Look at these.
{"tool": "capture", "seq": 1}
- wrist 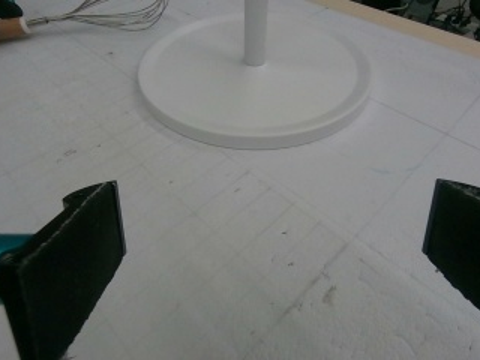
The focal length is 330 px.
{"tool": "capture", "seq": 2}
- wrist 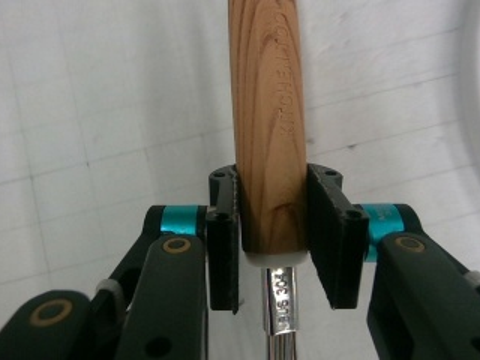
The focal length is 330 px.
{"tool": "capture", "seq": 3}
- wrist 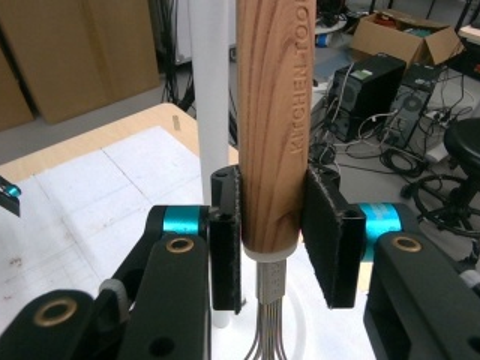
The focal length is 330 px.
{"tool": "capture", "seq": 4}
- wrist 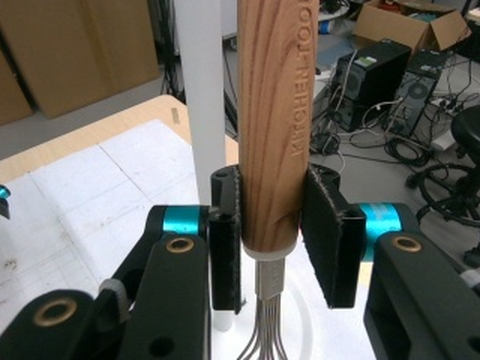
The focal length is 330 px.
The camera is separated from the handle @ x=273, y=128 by 0.09 m.
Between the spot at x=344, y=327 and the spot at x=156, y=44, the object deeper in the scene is the spot at x=156, y=44.
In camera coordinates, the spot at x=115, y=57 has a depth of 1.88 m.
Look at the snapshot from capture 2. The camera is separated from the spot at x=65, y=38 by 0.14 m.
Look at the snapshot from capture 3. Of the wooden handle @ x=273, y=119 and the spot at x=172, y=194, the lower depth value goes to the wooden handle @ x=273, y=119.
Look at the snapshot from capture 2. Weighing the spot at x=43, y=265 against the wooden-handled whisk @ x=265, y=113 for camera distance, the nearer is the wooden-handled whisk @ x=265, y=113.
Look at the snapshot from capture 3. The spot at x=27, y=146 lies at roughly 1.69 m from the camera.
